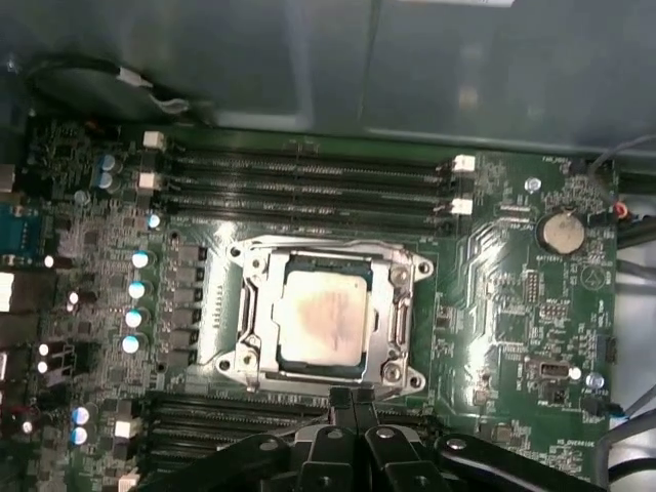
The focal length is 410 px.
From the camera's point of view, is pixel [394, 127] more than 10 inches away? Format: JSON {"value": false}
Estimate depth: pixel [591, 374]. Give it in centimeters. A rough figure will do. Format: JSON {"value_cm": 20}
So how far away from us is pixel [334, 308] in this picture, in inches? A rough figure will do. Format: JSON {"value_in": 8}
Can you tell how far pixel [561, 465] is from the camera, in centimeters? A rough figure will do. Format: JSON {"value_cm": 20}
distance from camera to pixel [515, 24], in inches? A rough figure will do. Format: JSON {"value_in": 4}
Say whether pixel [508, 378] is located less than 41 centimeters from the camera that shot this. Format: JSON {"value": true}
